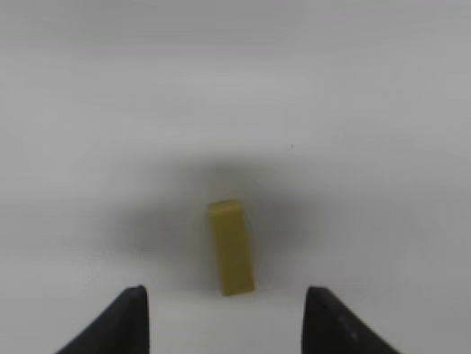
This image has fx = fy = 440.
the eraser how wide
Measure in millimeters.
14 millimetres.
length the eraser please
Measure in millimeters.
35 millimetres.
